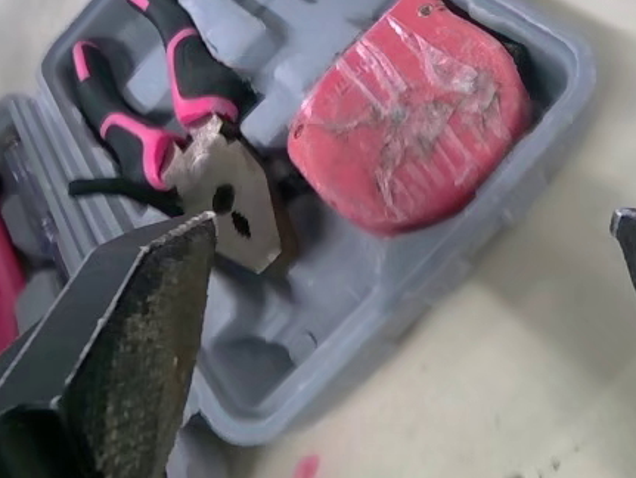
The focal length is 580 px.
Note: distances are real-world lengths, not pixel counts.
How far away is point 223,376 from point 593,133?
0.102 metres

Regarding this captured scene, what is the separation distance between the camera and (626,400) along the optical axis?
0.104m

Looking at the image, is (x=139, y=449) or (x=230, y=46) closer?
(x=139, y=449)

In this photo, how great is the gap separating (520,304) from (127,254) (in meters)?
0.082

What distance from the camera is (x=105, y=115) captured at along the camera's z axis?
20.4 cm

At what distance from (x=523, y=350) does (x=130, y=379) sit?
0.080 m

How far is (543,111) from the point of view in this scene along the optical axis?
0.385ft

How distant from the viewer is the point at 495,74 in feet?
0.390

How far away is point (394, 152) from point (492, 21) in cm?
3.8

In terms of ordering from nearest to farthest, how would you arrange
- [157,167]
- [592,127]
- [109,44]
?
[592,127] < [157,167] < [109,44]

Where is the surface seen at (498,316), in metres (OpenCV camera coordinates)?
(0.039, 0.016, 0.122)

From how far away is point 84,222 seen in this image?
0.618 ft

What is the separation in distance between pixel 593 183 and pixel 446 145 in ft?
0.107

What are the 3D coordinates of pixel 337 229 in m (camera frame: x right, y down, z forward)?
(0.005, -0.003, 0.144)

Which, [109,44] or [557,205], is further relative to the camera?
[109,44]

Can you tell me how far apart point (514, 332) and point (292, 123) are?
0.074m

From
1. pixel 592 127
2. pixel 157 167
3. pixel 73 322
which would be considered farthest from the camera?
pixel 157 167

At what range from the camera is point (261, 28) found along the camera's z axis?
0.576ft

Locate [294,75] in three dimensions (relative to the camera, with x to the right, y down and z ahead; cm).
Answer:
(-0.7, -4.6, 16.0)

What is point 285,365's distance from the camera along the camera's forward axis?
0.454 ft

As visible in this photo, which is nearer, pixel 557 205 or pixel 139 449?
pixel 139 449

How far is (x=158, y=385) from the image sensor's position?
76 millimetres

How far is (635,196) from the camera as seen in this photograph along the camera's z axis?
0.369 ft
